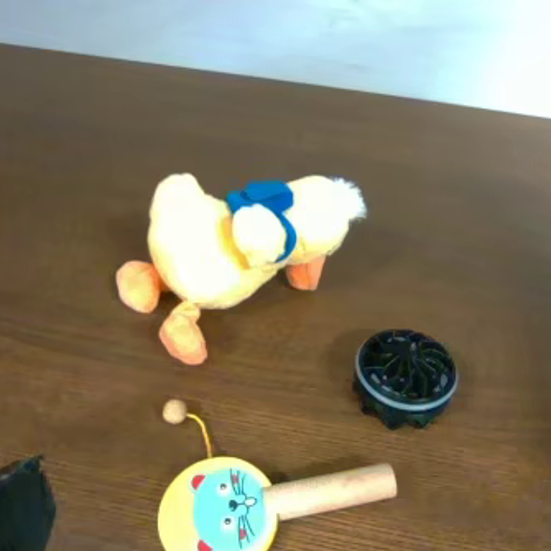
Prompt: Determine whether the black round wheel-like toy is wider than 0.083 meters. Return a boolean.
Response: False

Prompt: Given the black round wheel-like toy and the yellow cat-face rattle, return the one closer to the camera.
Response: yellow cat-face rattle

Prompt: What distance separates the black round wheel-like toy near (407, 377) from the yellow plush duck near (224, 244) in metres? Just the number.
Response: 0.116

